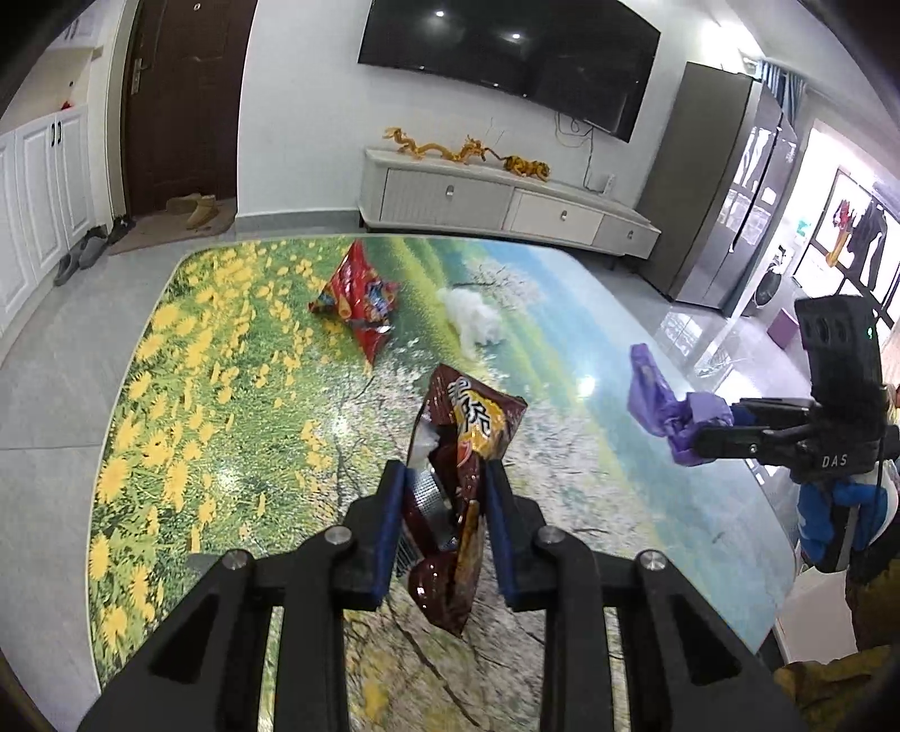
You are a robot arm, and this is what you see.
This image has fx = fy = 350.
If the hand sits mid-frame, which side of it, right or left, has more room to spare because of the purple wrapper at column 667, row 406?
(A) right
(B) left
(B) left
If you covered the right half of this photo with your hand, would most of the purple wrapper at column 667, row 406 still be visible?
(A) yes
(B) no
(B) no
